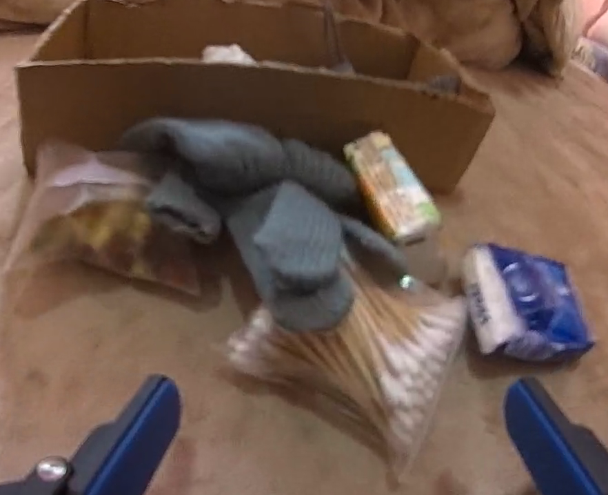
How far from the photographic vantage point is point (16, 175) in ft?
0.623

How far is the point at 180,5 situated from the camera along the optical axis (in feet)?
0.805

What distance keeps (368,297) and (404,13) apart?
44.2 centimetres

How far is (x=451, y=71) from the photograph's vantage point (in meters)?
0.256

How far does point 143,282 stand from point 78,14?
188mm

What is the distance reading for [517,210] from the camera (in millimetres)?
263

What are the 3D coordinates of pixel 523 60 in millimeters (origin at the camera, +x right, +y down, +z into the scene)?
(398, -354, 653)

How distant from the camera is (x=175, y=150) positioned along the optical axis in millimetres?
157

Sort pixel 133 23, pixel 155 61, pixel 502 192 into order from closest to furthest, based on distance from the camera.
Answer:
pixel 155 61 → pixel 133 23 → pixel 502 192

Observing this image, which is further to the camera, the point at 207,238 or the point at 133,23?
the point at 133,23

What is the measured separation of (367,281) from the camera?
0.513 feet

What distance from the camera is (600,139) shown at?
46.2 centimetres

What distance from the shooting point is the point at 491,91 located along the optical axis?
1.524 ft

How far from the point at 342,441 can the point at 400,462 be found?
0.080ft

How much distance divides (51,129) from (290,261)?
13.9cm

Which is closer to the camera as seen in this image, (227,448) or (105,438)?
(105,438)

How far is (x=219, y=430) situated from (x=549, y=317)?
0.502ft

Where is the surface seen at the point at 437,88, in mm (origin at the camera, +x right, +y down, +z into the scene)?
(86, -106, 256)

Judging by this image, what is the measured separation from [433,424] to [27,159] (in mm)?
230

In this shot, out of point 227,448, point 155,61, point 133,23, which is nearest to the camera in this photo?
point 227,448

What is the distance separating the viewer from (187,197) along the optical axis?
0.498 ft

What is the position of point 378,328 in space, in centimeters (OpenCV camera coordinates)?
(2.6, 2.8, 14.6)

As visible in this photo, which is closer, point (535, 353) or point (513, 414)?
point (513, 414)
